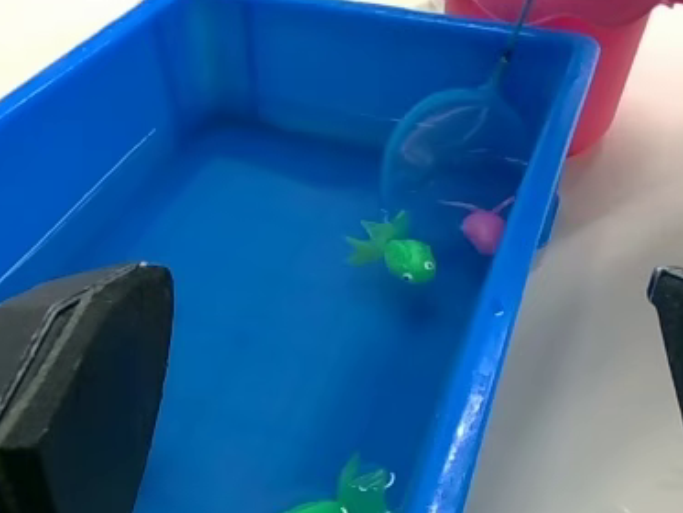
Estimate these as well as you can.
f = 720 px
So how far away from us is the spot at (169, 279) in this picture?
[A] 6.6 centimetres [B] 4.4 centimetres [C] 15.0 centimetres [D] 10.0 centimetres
D
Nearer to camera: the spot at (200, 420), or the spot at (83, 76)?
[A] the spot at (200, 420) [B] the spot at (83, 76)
A
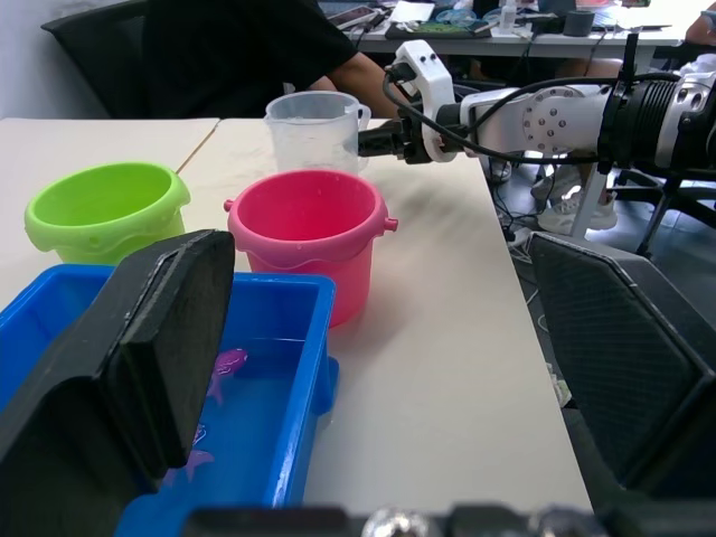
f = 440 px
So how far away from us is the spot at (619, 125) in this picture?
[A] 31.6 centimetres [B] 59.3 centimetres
A
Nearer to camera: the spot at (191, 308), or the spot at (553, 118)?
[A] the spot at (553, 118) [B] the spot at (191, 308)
B
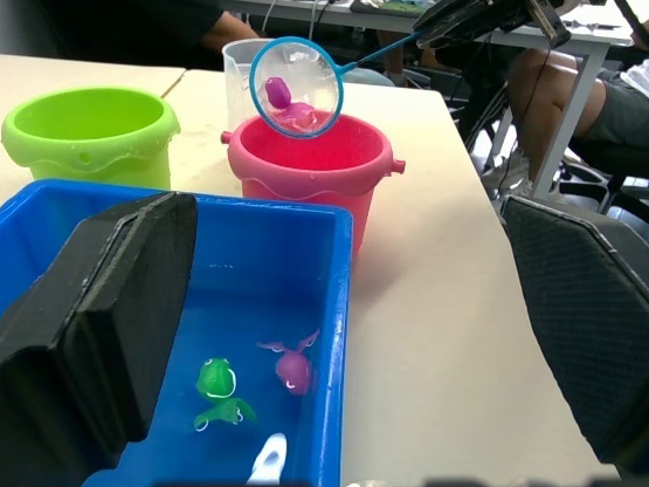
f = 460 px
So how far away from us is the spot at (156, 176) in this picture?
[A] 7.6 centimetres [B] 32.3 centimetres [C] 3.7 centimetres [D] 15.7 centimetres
B
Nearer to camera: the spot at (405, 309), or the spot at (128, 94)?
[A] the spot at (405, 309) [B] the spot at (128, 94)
A
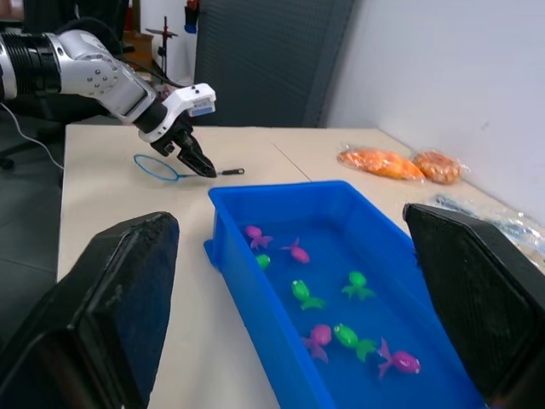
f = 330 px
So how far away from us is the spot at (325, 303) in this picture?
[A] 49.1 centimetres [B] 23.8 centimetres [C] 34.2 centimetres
C
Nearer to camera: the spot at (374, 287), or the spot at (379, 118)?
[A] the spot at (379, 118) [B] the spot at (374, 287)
B
